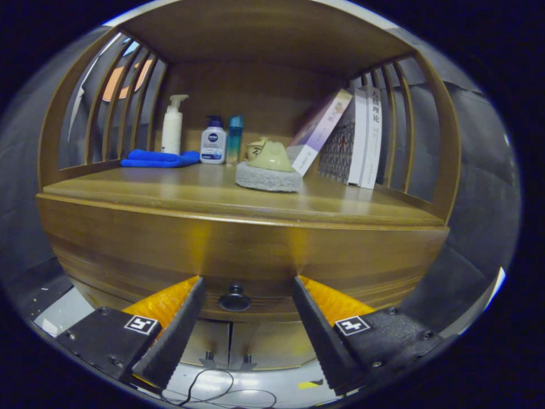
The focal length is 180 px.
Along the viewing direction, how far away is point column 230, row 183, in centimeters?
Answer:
20.3cm
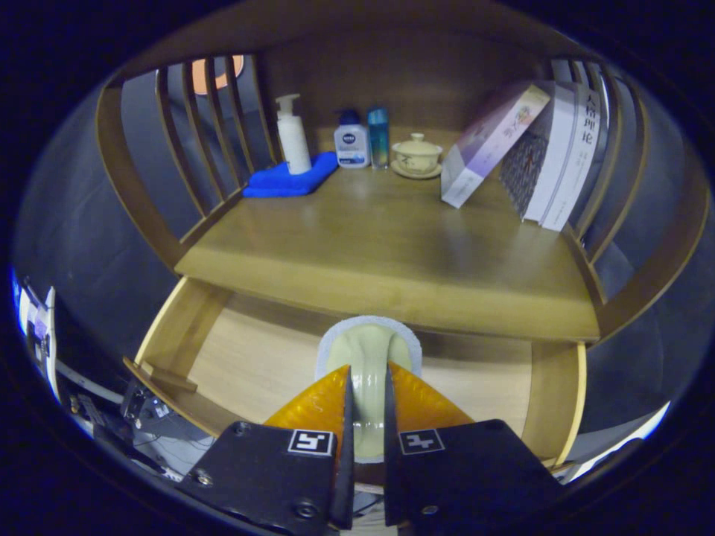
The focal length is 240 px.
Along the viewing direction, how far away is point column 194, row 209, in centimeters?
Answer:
29.4cm
